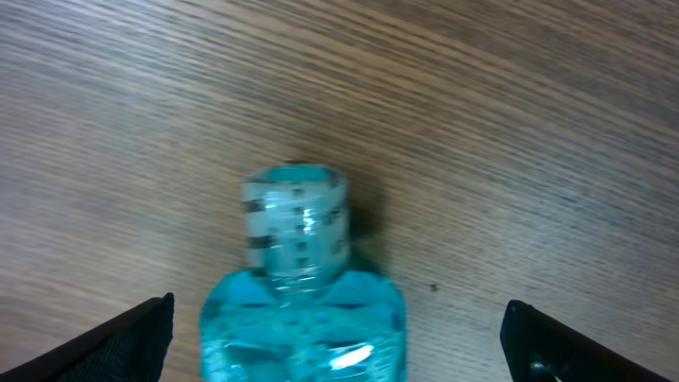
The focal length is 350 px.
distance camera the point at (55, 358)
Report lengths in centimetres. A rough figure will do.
6 centimeters.
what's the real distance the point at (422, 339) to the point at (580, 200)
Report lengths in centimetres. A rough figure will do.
8 centimeters.
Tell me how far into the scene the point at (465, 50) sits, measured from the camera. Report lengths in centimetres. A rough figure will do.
11 centimeters.
